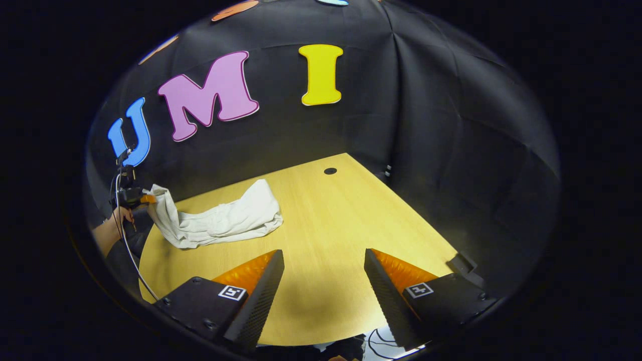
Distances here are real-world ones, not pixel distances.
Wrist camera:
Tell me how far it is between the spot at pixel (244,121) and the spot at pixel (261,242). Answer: 0.47 m
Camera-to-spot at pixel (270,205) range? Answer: 0.50 m
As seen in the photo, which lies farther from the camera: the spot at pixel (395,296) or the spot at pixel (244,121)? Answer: the spot at pixel (244,121)
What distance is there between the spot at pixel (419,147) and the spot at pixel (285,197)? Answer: 0.60 m
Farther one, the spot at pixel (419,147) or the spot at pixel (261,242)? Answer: the spot at pixel (419,147)
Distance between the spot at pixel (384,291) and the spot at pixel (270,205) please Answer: 0.47 m
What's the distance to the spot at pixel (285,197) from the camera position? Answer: 0.57 m
